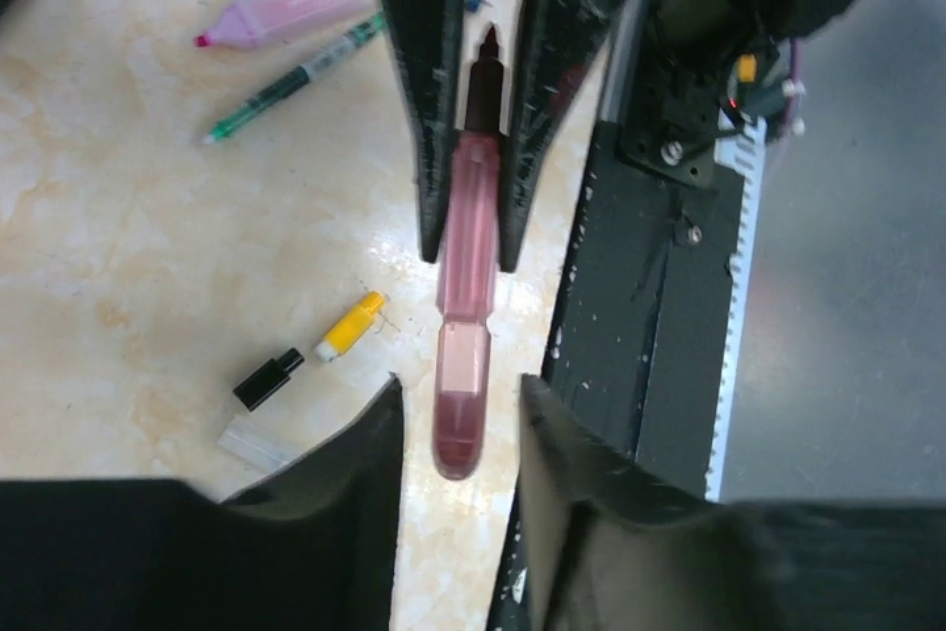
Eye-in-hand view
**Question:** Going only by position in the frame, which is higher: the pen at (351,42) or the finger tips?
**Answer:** the pen at (351,42)

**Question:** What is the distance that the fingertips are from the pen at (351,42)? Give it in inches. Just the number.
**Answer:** 8.8

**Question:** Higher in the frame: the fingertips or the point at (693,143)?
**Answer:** the point at (693,143)

